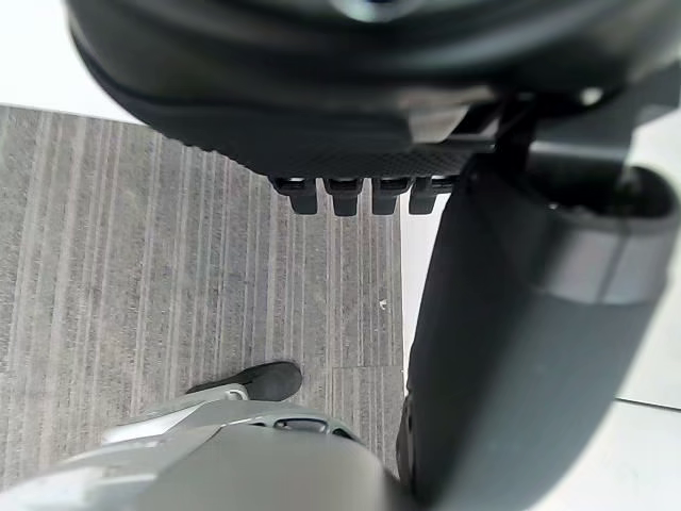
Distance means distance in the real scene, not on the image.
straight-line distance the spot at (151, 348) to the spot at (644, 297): 618 millimeters.
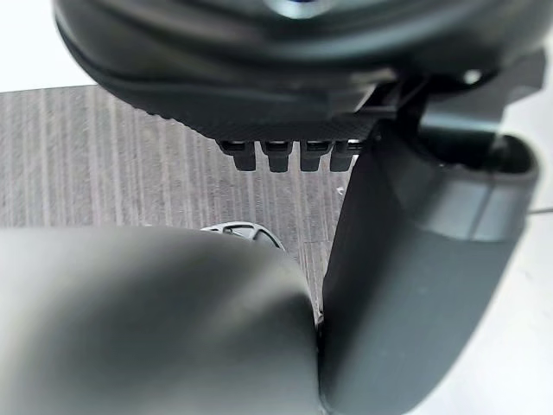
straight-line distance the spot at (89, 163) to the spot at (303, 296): 735 millimeters.
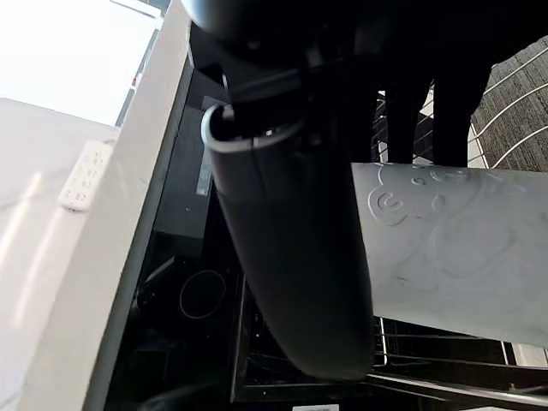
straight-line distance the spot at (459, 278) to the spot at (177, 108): 429 millimeters.
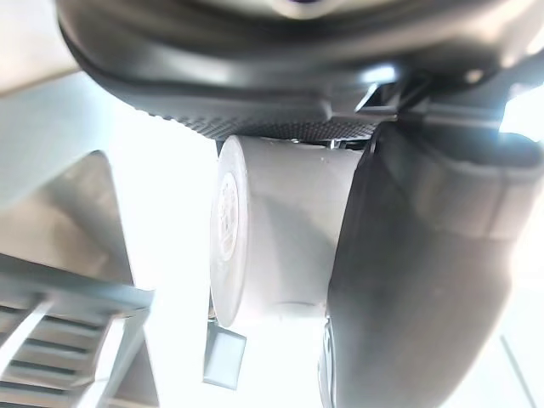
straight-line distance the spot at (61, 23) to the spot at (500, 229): 83 millimeters.
